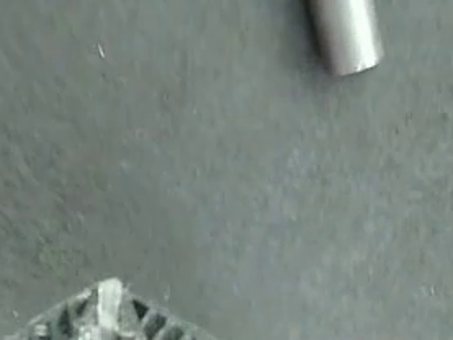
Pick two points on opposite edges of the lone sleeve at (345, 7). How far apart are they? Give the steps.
Real size ≈ 1.8 cm
Edge pixels: (312, 15), (372, 1)
Size in pixels = √((372 − 312)² + (15 − 1)²) = 62 px
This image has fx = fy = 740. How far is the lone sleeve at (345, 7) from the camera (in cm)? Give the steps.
Distance = focal length × real size / size in pixels = 740 × 1.8 / 62 = 21.5 cm
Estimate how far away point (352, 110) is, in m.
0.236
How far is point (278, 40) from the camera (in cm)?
23.1
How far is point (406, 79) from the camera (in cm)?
23.3
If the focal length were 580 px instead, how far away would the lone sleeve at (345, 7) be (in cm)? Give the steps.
Distance = focal length × real size / size in pixels = 580 × 1.8 / 62 = 16.8 cm
